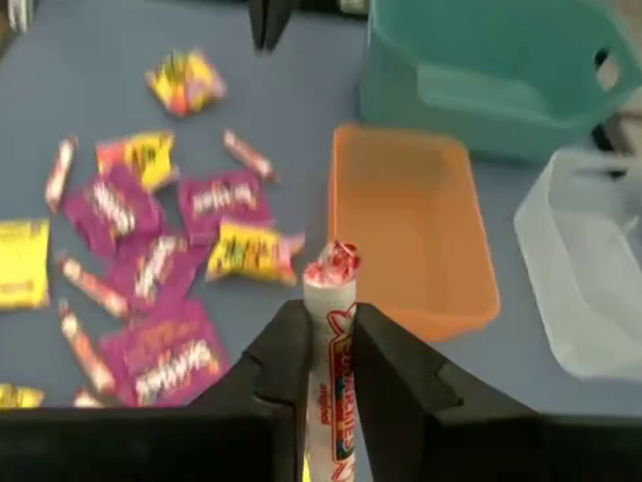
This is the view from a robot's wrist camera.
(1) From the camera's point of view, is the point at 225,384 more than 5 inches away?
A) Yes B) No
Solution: B)
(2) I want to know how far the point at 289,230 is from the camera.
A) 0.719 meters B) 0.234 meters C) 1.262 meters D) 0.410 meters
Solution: D)
